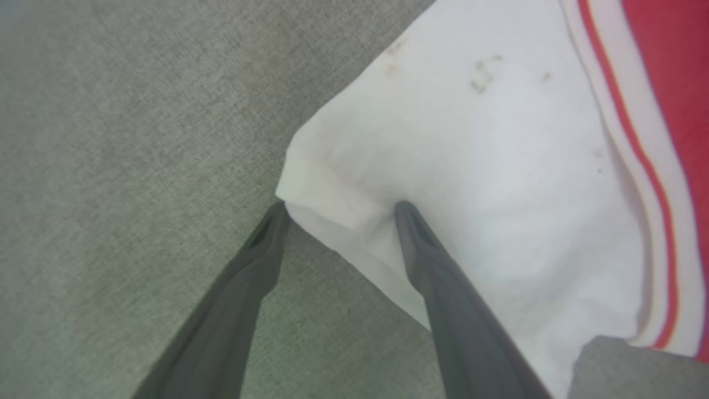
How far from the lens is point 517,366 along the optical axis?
5.2 cm

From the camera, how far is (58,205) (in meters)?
0.091

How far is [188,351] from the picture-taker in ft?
0.182

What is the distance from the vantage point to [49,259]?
93 mm

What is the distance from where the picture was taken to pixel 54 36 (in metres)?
0.084

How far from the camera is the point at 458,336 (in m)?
0.062

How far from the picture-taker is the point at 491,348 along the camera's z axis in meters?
0.056

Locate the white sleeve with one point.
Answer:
(499, 166)

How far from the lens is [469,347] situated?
0.059 meters
